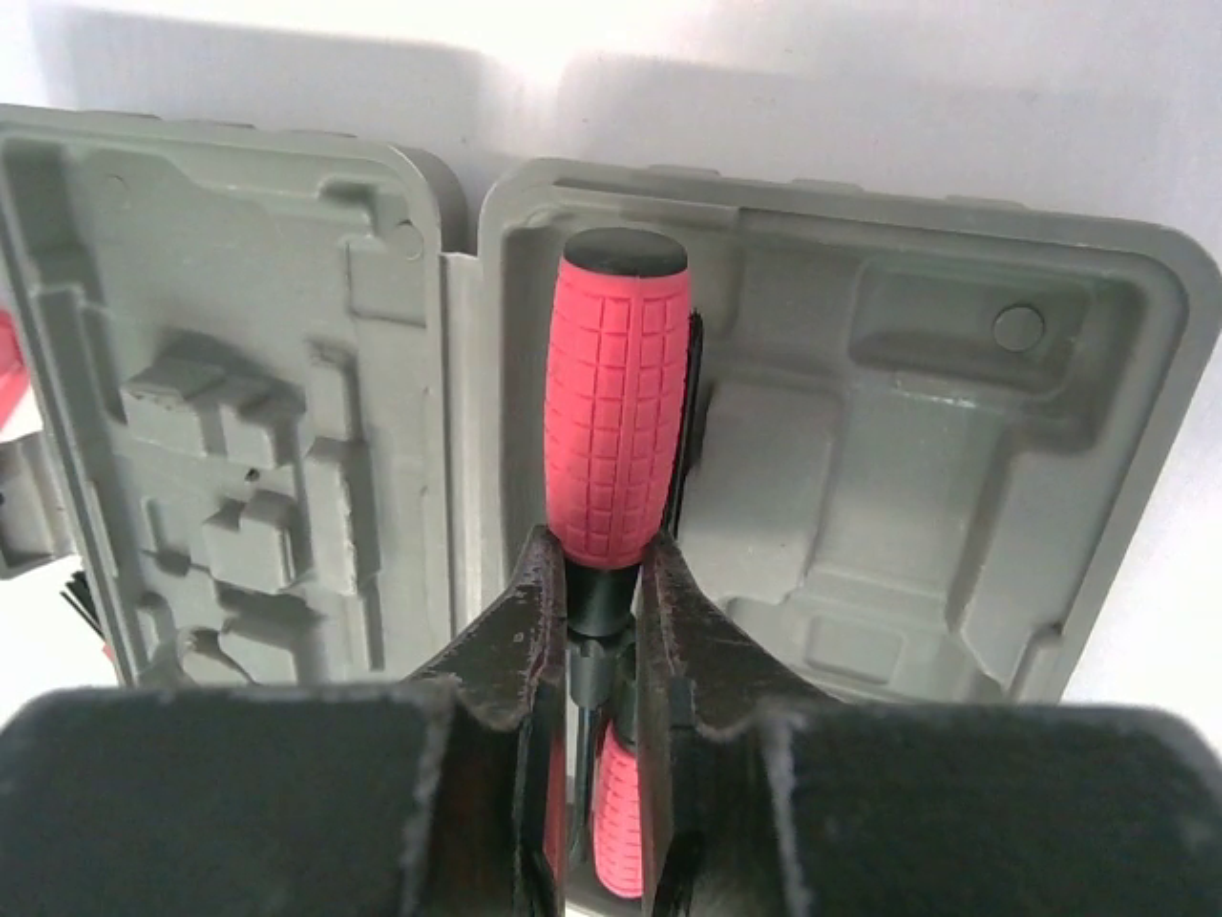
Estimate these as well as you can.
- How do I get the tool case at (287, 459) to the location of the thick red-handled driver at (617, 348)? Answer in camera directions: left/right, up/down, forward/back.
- 8.6 cm right; 1.6 cm up; 8.3 cm back
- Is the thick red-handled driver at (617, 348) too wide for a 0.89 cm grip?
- yes
